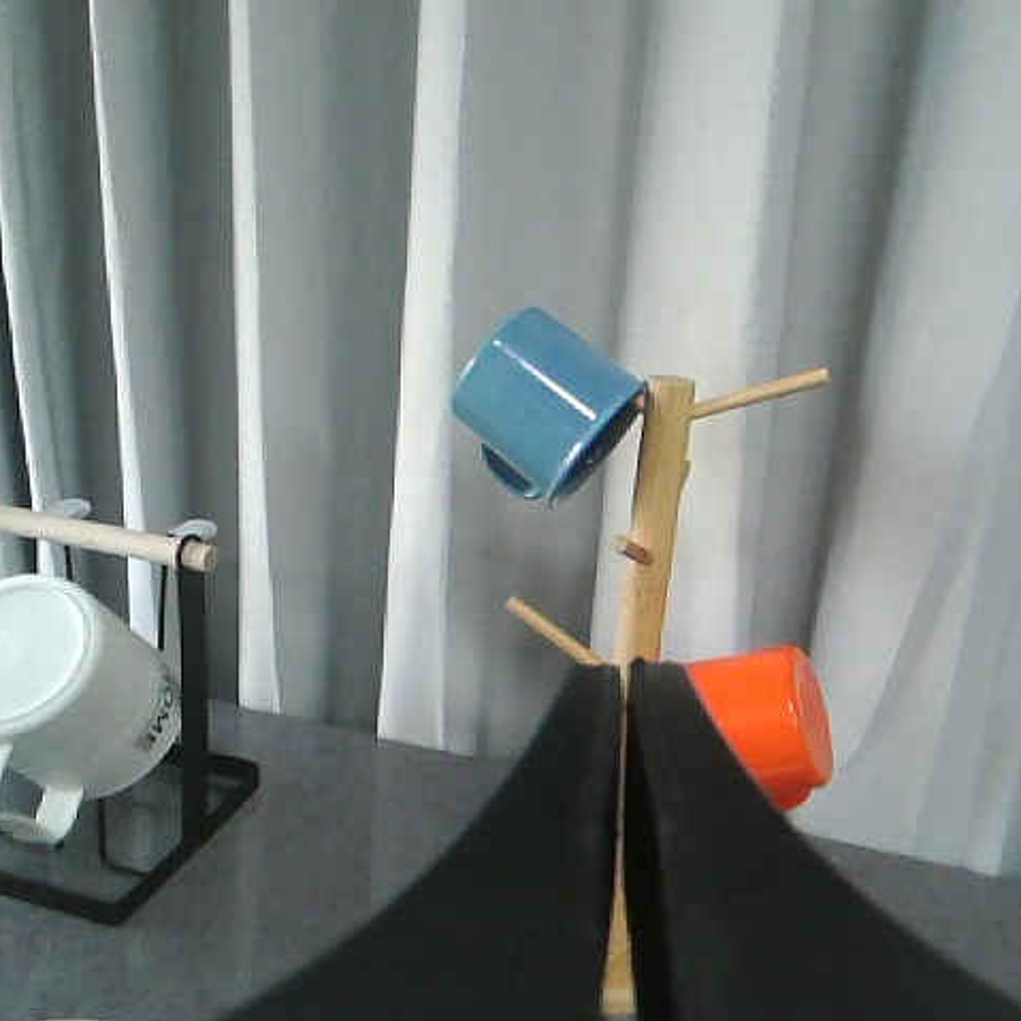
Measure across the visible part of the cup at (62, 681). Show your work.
Actual span ~ 12.2 cm
Edge pixels: (62, 580), (62, 838)
Apparent span = 838 - 580 = 258 px
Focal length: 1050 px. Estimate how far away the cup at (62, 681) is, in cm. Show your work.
Distance = focal length * actual span / apparent span = 1050 * 12.2 / 258 = 49.7 cm
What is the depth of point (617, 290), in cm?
59.5
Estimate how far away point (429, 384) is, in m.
0.610
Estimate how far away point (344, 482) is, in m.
0.685
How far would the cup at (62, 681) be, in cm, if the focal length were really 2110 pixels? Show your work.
Distance = focal length * actual span / apparent span = 2110 * 12.2 / 258 = 99.8 cm
